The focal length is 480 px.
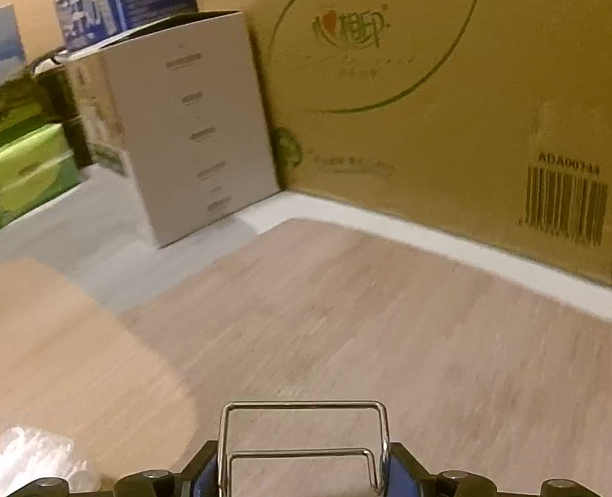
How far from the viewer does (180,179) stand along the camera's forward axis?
40.1 cm

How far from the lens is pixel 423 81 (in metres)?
0.308

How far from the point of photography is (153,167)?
0.382 metres

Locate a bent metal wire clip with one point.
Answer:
[302,407]

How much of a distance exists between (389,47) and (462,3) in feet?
0.219

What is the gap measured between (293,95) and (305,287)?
178 millimetres

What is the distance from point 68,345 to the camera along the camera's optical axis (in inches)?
12.12

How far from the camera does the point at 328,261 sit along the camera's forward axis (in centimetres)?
34.6

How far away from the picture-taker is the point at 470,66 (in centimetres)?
27.8

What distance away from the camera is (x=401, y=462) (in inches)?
4.29

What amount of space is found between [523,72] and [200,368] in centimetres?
25.7

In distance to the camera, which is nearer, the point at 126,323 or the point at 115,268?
the point at 126,323

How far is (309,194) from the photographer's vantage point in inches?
17.94

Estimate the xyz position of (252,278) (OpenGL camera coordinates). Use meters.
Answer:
(-0.038, -0.021, -0.343)

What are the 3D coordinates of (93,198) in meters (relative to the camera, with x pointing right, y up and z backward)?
(-0.260, 0.069, -0.562)

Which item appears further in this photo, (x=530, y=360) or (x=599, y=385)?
(x=530, y=360)

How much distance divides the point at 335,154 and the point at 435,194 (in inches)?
3.77

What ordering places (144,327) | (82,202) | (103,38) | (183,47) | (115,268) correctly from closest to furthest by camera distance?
(144,327), (183,47), (115,268), (103,38), (82,202)

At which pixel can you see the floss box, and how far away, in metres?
(13,466), 0.164 metres
